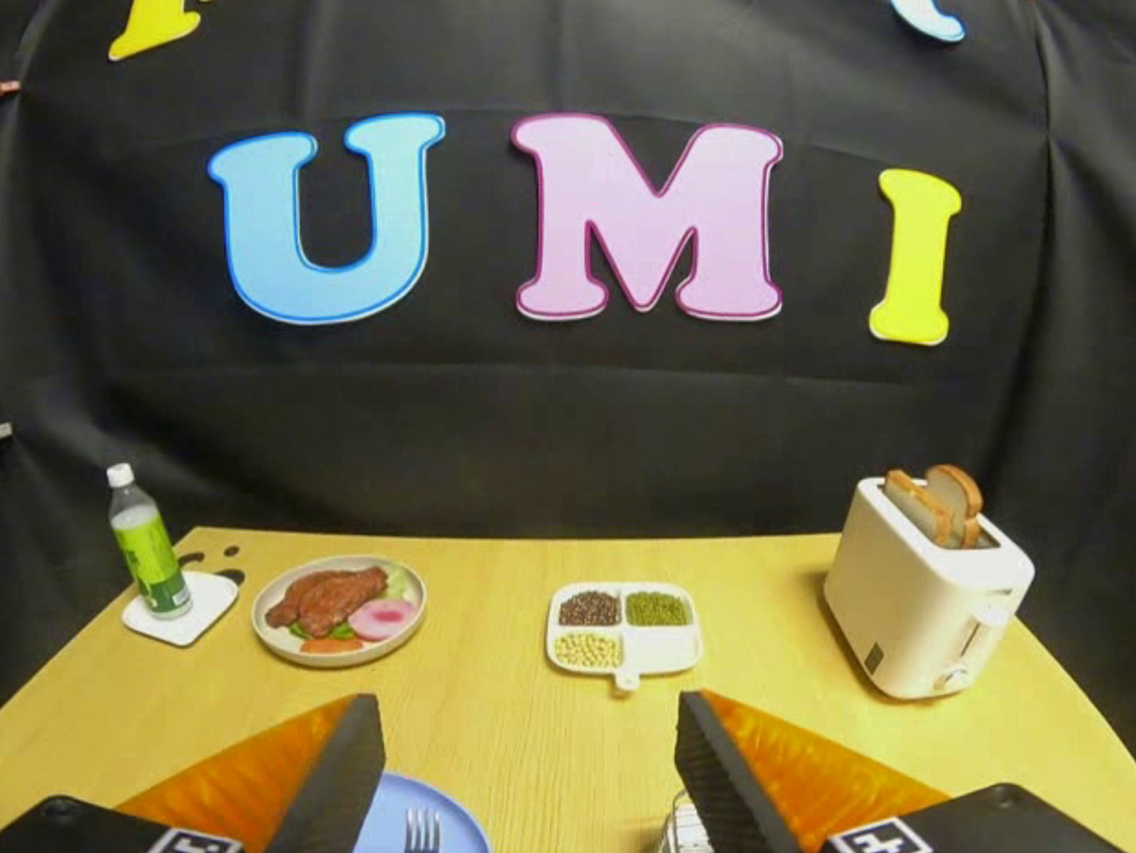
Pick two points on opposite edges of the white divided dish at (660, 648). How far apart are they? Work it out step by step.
True size ≈ 16.2 cm
Edge pixels: (546, 637), (701, 637)
Size in the image = 701 − 546 = 155 px
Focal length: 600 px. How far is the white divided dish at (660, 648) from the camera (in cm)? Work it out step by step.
Depth = focal length × true size / size in the image = 600 × 16.2 / 155 = 62.7 cm
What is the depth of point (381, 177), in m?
0.668
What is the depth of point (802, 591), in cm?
68.5
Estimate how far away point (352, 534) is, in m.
0.872
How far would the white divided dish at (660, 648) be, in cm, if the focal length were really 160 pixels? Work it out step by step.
Depth = focal length × true size / size in the image = 160 × 16.2 / 155 = 16.7 cm
